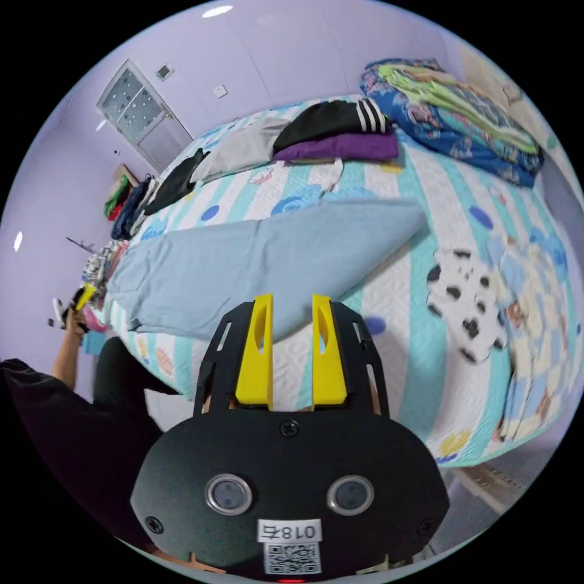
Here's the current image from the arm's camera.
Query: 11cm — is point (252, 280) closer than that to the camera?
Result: no
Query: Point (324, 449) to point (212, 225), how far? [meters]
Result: About 0.449m, straight-line.
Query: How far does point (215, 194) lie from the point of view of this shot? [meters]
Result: Roughly 0.439m from the viewpoint.
